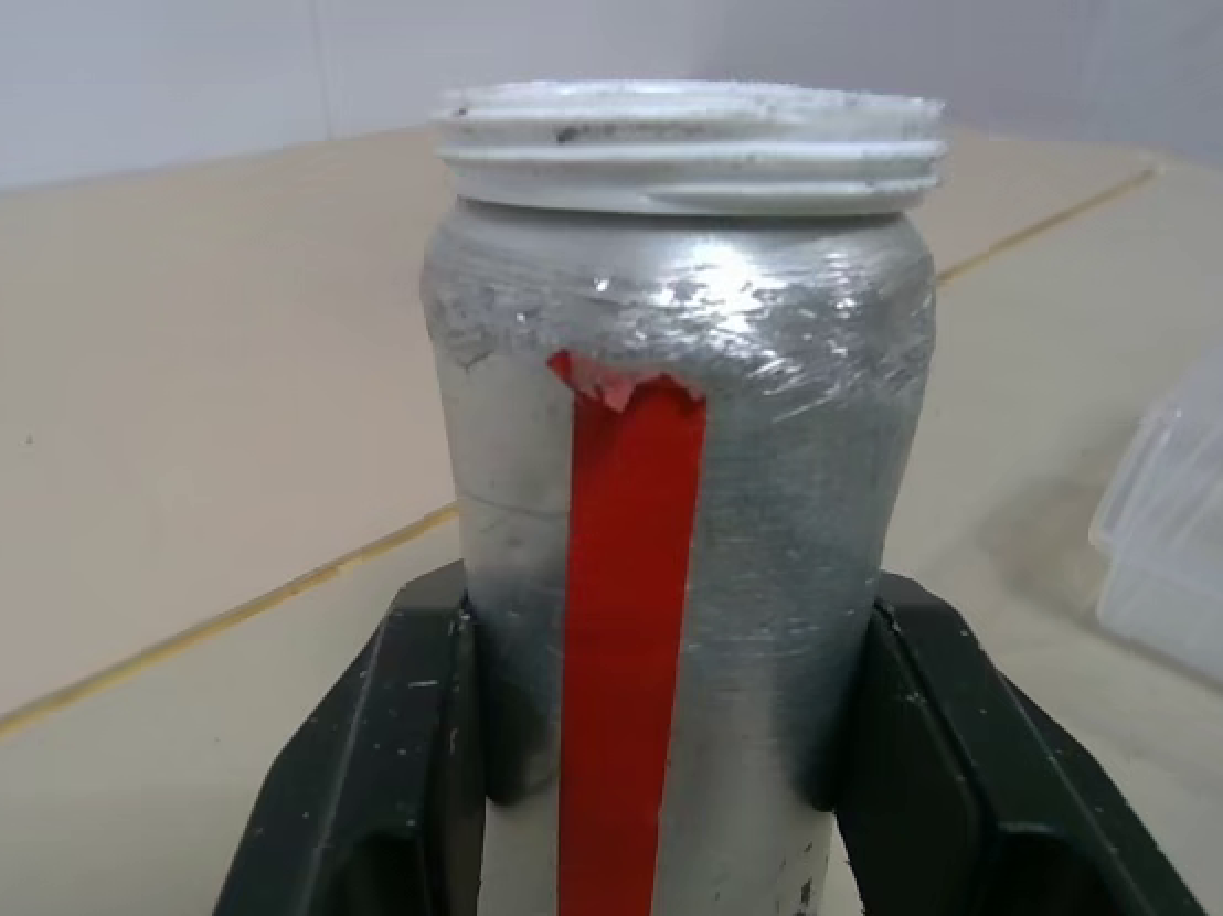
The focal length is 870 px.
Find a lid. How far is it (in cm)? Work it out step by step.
Location: (552, 144)
Edges: (442, 143), (943, 151)
Size in pixels = √((943 − 442)² + (151 − 143)²) = 501 px
Actual size ≈ 3.7 cm
Depth = focal length × actual size / size in pixels = 870 × 3.7 / 501 = 6.4 cm
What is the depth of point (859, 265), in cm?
6.3
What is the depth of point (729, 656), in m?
0.07
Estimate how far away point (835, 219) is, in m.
0.06
